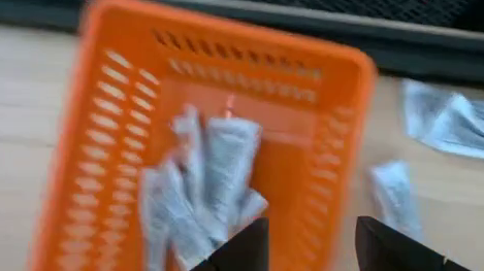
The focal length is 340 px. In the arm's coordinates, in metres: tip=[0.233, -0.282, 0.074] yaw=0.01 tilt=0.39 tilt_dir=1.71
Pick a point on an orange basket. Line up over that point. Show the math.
Orange basket: at (280, 171)
Going straight down, the gripper lands at: (306, 215)
Gap right in the image ≈ -0.014 m
Gap up in the image ≈ 0.021 m
Image right, in the arm's axes = (cos(yaw), sin(yaw)) = (cos(0.01), sin(0.01)) = (1.000, 0.010)
Image up, in the arm's axes = (-sin(yaw), cos(yaw)) = (-0.010, 1.000)
Move = gap right × image right + gap up × image up = -0.014 × (1.000, 0.010) + 0.021 × (-0.010, 1.000) = (-0.014, 0.021) m
New position = tip + move = (0.233, -0.282) + (-0.014, 0.021) = (0.219, -0.261) m
Length of the move = √((-0.014)² + 0.021²) = 0.025 m
Already lined up (within 0.02 m)? 0.025 ≥ 0.02, so no
